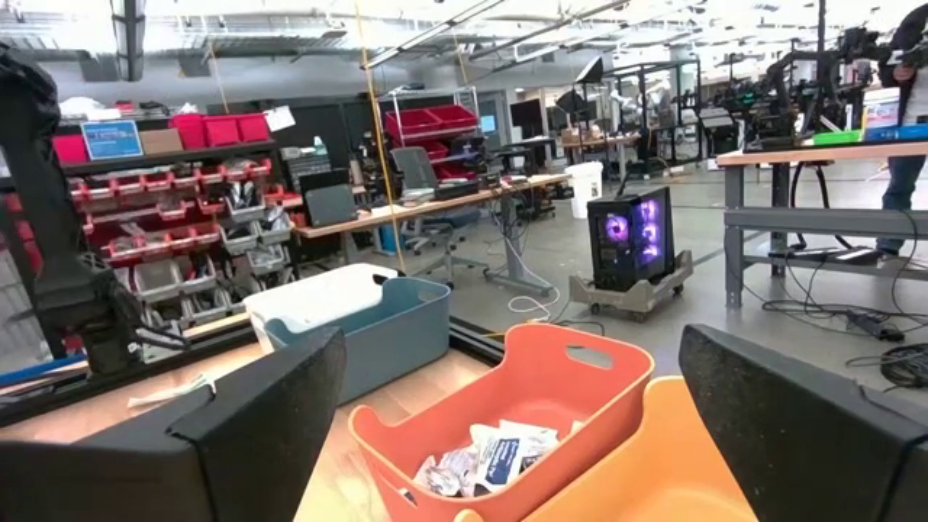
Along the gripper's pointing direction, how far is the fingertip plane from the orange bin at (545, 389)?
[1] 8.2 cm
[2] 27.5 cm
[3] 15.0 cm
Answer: 2
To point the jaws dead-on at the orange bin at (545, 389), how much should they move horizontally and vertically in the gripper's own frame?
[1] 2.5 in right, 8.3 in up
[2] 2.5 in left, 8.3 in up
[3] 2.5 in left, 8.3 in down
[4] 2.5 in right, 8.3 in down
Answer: 4
